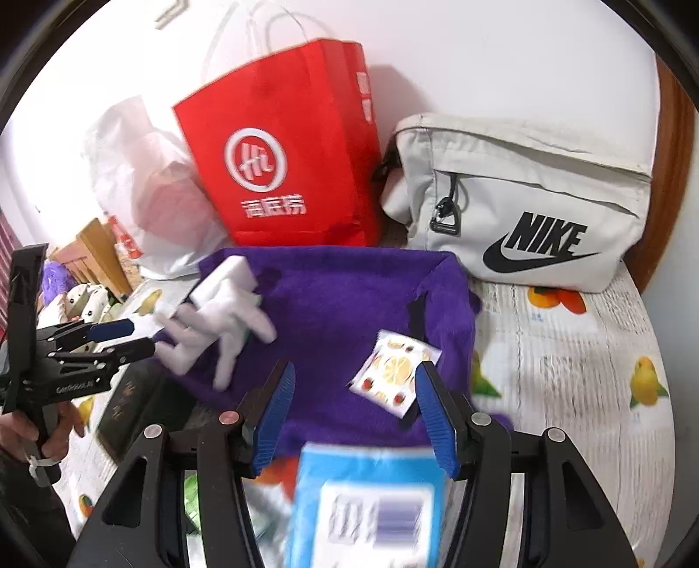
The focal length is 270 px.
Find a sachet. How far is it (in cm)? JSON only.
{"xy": [393, 372], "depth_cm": 22.3}
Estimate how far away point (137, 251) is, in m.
0.329
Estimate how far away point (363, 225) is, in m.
0.312
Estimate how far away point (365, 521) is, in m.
0.111
